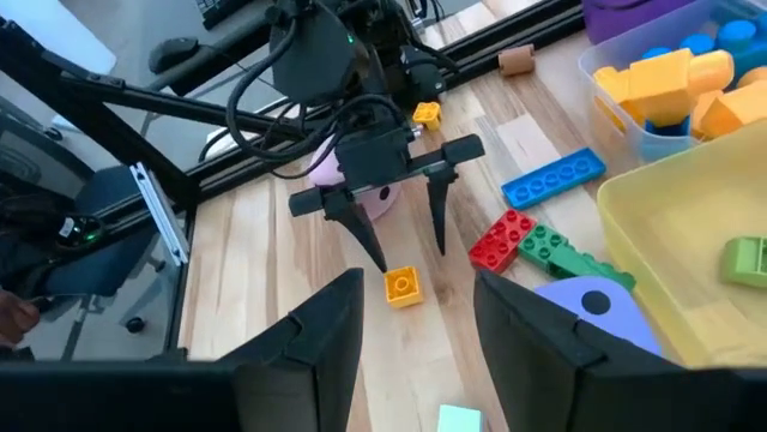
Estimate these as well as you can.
To stretch a string straight from the camera to one object, which needs the shorter string, the pink die seen at (376, 199) or the green block seen at (744, 257)? the green block
From the camera, which is not to the right of the other, the red block seen at (494, 251) or the green block seen at (744, 257)? the red block
From the camera's viewpoint, should the pink die seen at (376, 199) be moved left or right to close the sideways gap to the blue block seen at (579, 167)? right
Advising a photographer using on-camera flash on two matching objects: which risks being overexposed, the pink die seen at (376, 199) or the green block seen at (744, 257)? the green block
If this photo were flipped top-to-bottom, which side of the pink die seen at (376, 199) would the red block seen at (494, 251) be on: left or right? right
